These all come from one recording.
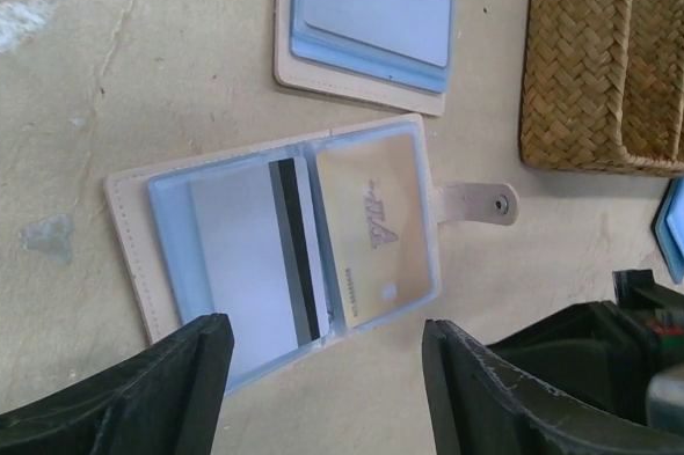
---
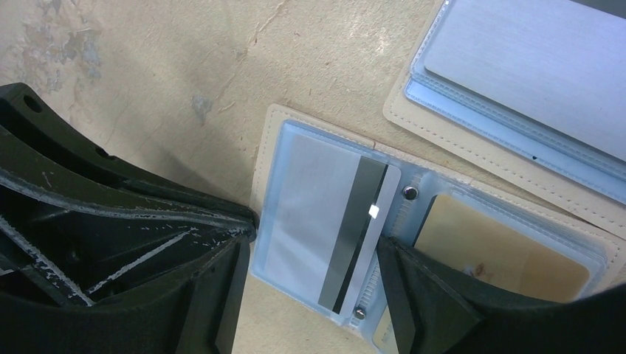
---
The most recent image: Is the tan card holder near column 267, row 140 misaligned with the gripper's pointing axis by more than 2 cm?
yes
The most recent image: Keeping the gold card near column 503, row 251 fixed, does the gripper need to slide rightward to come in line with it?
yes
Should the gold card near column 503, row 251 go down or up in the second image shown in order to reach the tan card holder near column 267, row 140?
up
